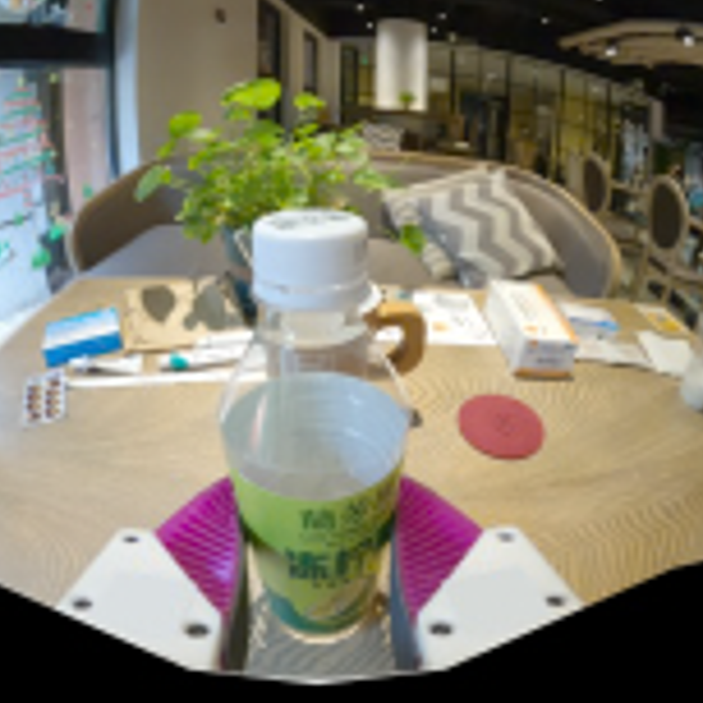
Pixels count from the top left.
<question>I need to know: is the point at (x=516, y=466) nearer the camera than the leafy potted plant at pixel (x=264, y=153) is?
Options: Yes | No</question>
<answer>Yes</answer>
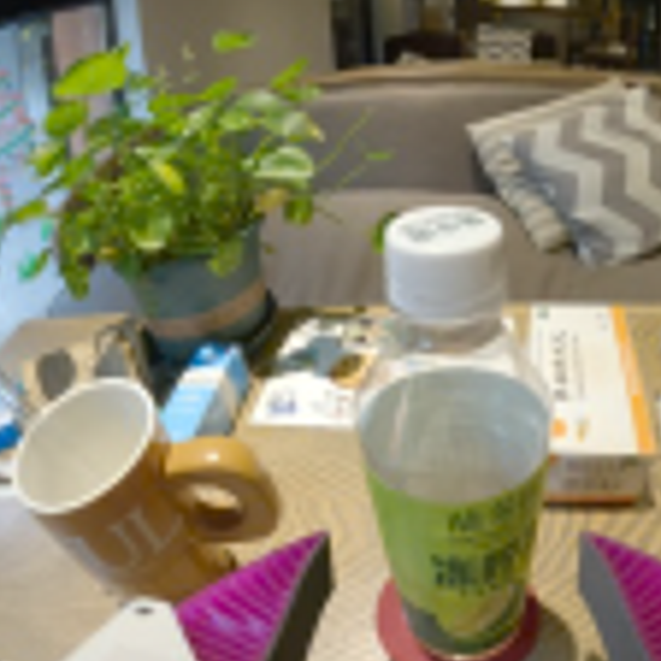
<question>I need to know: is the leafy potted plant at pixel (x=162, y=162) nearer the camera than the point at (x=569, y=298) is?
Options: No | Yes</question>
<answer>Yes</answer>
